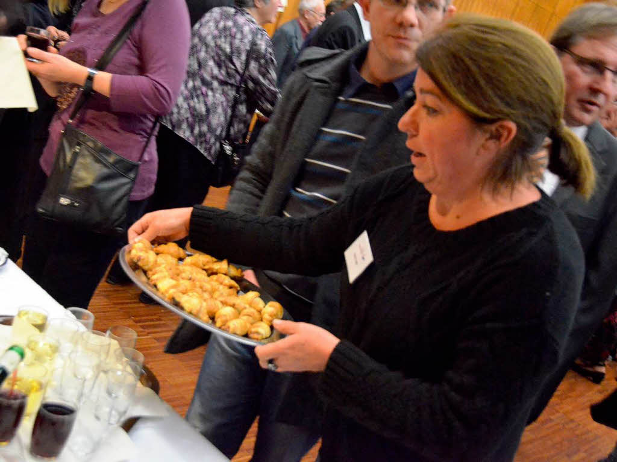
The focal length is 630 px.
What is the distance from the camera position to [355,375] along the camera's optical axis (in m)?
1.09

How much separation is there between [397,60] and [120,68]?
3.15 feet

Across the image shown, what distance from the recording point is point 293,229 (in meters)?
1.51

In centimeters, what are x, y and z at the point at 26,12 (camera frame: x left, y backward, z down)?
(115, -258, -89)

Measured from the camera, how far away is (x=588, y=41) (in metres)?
1.62

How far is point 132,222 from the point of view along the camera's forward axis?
232 centimetres

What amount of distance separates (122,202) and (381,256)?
46.8 inches

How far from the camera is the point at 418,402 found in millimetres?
1048

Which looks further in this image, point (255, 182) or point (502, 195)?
point (255, 182)

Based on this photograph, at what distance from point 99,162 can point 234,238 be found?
75 cm

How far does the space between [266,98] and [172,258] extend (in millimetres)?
1731

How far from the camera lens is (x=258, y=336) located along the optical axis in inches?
53.1

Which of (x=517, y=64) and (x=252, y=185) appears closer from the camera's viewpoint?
(x=517, y=64)

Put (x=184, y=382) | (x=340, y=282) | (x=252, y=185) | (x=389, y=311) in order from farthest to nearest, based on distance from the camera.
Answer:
1. (x=184, y=382)
2. (x=252, y=185)
3. (x=340, y=282)
4. (x=389, y=311)

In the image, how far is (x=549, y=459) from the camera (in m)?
3.52

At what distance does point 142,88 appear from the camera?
2.00 metres

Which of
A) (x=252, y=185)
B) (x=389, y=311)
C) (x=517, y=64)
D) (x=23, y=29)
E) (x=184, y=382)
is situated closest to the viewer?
(x=517, y=64)

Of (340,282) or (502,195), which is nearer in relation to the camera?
(502,195)

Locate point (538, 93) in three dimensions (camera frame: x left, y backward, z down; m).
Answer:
(-0.36, -0.99, -0.22)

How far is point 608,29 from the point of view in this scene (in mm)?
1612

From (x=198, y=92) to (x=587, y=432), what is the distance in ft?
10.4

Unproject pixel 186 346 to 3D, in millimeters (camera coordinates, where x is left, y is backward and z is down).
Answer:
(342, -1771, 324)

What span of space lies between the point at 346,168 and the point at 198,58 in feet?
5.30
